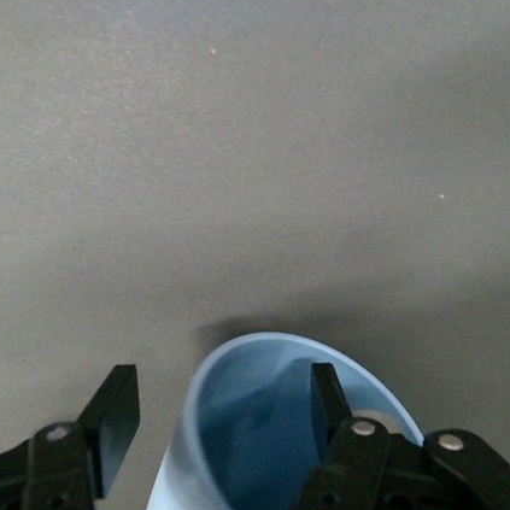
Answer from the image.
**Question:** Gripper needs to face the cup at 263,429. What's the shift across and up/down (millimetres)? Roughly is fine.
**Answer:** right 14, down 13

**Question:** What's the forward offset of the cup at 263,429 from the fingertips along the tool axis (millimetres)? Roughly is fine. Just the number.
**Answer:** 8

